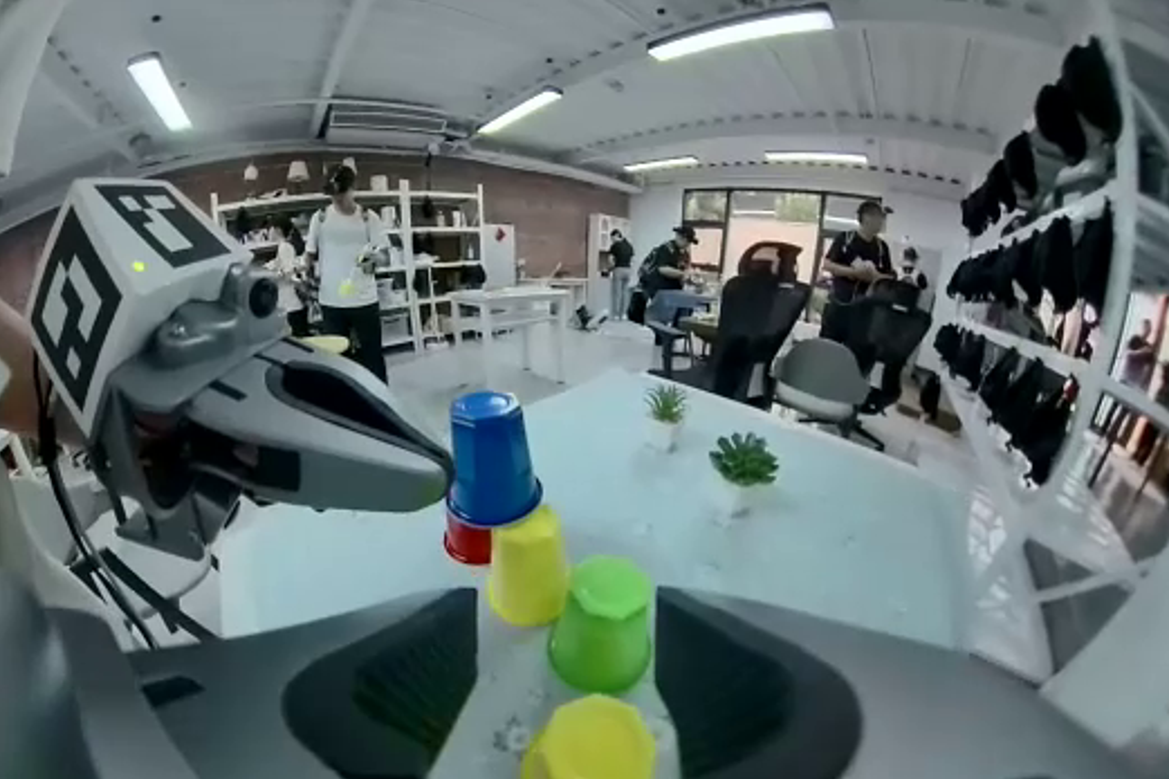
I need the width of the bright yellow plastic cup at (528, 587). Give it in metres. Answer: 0.053 meters.
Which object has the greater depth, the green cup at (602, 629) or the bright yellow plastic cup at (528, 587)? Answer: The bright yellow plastic cup.
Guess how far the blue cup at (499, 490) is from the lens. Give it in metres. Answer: 0.220 meters.
